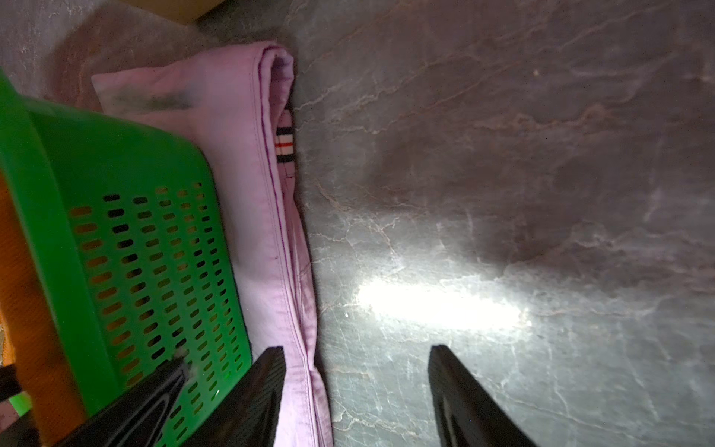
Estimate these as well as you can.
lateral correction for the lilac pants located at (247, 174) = left
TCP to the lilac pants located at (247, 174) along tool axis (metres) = 0.083
